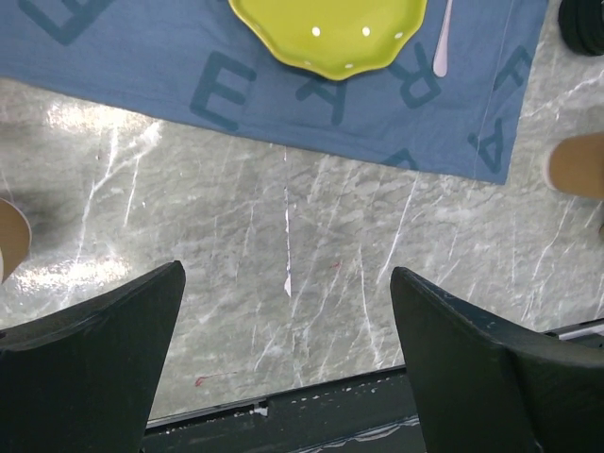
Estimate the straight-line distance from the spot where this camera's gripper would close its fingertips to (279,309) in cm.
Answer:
22.7

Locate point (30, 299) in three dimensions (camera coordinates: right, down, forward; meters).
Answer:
(-0.220, 0.058, 0.297)

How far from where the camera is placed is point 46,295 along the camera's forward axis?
11.82 inches

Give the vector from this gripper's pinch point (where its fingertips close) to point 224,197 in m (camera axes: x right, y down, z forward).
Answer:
(-0.063, -0.046, 0.182)

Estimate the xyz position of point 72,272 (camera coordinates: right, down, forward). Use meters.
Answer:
(-0.189, 0.036, 0.303)

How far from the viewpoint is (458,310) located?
3.84 inches

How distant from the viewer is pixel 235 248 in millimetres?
342

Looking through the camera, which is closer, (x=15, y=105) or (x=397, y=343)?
(x=15, y=105)

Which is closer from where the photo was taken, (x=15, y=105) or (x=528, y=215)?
(x=15, y=105)

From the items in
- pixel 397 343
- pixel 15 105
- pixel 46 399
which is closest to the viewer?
pixel 46 399

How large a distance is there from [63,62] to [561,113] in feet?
1.686

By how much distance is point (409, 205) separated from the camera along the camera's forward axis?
0.392m

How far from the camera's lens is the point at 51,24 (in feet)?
0.862

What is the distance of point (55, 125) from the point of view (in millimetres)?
281

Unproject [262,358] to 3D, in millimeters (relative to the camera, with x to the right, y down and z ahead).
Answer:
(-38, 130, 371)

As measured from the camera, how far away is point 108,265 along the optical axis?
0.311m

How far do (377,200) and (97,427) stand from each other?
32.6 centimetres

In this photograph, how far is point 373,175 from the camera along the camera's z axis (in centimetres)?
37.3

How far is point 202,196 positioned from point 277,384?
20.8 cm

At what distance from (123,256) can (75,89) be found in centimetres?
13.6

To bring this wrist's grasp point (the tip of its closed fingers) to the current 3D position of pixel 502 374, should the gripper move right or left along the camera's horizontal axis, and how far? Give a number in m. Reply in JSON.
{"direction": "right", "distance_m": 0.043}

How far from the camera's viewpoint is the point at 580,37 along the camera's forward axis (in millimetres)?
397

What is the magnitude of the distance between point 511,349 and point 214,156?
290 millimetres

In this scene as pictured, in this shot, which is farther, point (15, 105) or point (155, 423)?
point (155, 423)

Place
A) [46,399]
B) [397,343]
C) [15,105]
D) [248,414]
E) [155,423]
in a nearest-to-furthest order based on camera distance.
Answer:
[46,399], [15,105], [155,423], [248,414], [397,343]

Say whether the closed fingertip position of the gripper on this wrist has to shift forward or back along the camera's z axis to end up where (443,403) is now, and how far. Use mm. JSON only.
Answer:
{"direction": "back", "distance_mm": 54}

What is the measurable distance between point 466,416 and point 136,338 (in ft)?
0.294
